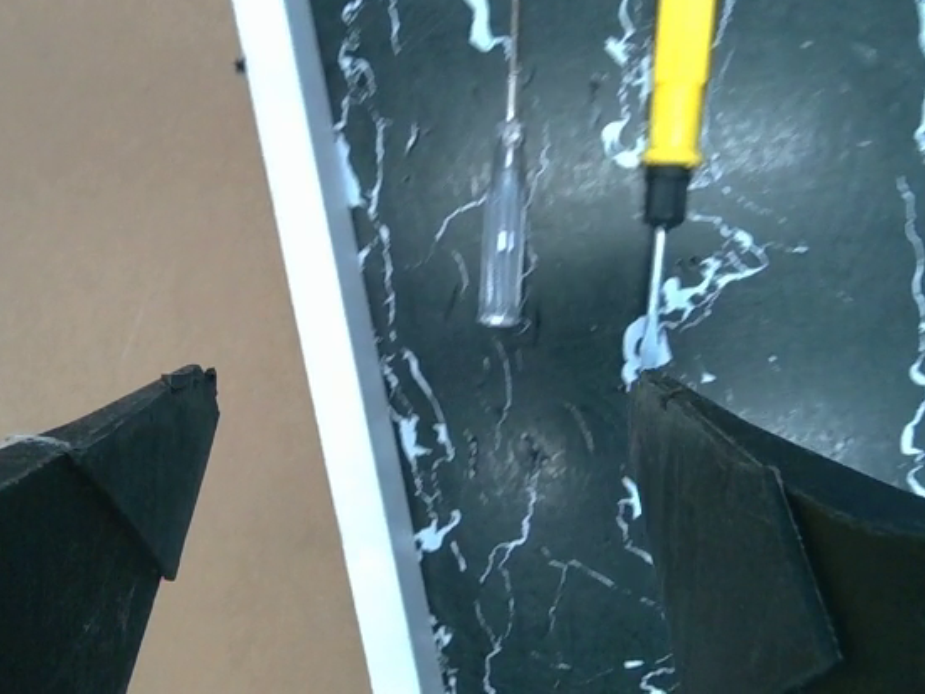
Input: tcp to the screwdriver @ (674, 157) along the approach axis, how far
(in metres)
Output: ~0.098m
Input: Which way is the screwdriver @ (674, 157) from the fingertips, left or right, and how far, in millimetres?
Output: 78mm to the right
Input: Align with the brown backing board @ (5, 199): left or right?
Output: Left
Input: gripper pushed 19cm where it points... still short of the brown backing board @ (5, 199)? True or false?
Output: False
